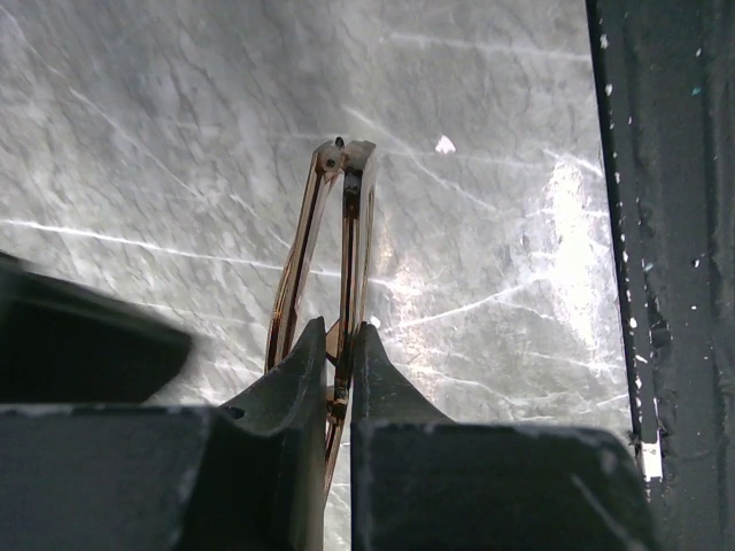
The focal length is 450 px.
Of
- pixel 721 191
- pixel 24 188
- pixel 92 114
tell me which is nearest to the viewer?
pixel 721 191

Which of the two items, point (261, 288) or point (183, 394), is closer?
point (261, 288)

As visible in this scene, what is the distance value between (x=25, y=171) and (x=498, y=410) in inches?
12.71

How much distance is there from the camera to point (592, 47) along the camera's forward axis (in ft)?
0.663

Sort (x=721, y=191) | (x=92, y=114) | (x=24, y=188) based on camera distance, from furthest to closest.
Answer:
(x=24, y=188)
(x=92, y=114)
(x=721, y=191)

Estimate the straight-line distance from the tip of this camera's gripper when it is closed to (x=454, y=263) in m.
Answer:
0.115

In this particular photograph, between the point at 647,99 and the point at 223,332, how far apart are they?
0.263 metres

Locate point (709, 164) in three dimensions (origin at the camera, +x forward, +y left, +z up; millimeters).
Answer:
(209, -161, 54)

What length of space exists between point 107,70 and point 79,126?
1.48 inches

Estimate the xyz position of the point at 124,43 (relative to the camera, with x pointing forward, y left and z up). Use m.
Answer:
(0.235, 0.127, 0.124)

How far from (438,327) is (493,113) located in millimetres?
119

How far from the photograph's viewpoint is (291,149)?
0.240 metres

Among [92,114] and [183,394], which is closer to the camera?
[92,114]

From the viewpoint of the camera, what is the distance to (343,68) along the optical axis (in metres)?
0.222

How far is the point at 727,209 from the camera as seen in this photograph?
0.214 meters

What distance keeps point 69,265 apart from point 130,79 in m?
0.128

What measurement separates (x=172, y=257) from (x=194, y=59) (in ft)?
0.373

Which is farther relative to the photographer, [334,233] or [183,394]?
[183,394]

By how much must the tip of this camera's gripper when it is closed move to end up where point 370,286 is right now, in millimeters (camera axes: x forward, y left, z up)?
(110, -8, 13)

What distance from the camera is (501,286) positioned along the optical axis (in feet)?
0.812

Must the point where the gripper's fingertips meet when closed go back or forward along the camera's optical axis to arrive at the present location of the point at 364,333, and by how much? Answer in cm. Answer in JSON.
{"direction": "back", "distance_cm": 2.1}

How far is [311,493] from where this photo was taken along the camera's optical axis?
0.237 feet

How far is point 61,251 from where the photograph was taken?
0.937 feet

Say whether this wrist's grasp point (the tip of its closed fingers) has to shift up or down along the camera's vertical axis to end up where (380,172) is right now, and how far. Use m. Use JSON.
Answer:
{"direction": "up", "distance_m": 0.073}

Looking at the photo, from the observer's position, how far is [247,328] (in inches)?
11.14

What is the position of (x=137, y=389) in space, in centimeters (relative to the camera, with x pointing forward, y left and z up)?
(11.8, 6.0, -2.9)

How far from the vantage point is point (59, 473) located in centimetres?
3.1
